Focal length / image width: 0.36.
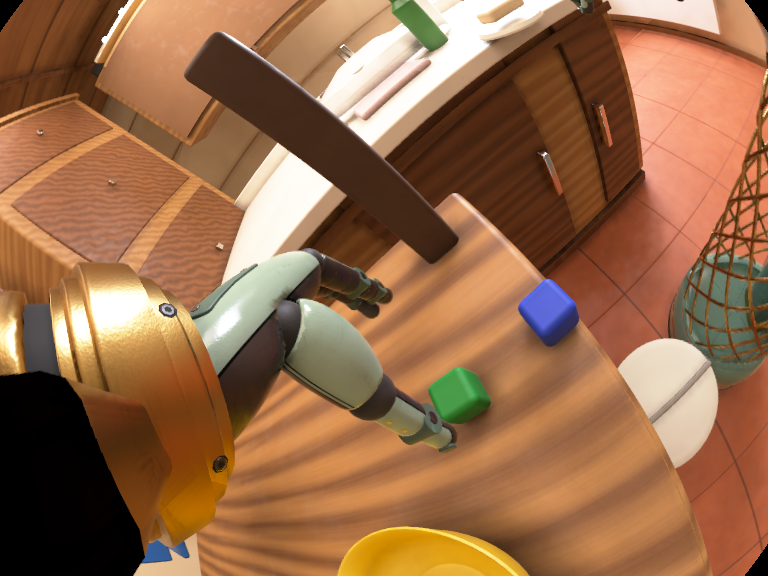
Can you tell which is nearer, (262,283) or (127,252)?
(262,283)

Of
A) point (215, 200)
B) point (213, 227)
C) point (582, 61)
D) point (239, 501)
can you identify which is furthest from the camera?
point (215, 200)

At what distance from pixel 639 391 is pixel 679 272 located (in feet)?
1.977

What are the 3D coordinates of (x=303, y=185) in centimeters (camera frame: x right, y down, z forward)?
(-20.3, -25.8, 64.9)

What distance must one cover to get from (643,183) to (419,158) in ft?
3.561

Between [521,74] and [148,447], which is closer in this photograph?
[148,447]

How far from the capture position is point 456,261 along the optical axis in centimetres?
27.9

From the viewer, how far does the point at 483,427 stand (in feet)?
0.608

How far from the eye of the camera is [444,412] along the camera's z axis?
179mm

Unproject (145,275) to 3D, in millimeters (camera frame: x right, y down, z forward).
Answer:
(-749, -39, 648)

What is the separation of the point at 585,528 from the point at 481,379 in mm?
146

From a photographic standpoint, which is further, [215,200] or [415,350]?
[215,200]

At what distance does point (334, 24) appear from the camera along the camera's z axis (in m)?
1.408

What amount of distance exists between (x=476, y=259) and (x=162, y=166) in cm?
149.7

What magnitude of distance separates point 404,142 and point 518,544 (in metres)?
0.650

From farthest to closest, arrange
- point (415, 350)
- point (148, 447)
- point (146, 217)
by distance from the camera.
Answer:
point (146, 217) > point (415, 350) > point (148, 447)

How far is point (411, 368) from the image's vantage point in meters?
0.259

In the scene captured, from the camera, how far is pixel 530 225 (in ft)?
2.592

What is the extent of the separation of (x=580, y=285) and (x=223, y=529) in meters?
1.312

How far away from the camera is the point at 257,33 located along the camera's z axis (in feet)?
2.838

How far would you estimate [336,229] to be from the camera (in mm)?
639

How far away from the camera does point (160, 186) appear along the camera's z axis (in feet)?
2.959

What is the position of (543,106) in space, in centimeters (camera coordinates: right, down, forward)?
(42.5, -48.3, 54.4)
